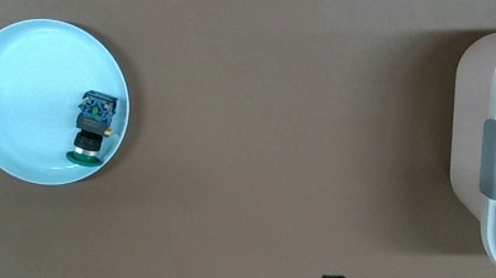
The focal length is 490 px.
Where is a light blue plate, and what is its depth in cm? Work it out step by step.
Location: (29, 76)
Edge pixels: (10, 173), (82, 30)
Apparent span = √((82 - 10)² + (173 - 30)²) = 160 px
Actual span ≈ 18.2 cm
Distance from the camera = focal length × actual span / apparent span = 490 × 18.2 / 160 = 55.7 cm
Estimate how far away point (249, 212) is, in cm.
56.5
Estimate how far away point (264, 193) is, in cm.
56.1
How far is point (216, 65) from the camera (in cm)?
54.0
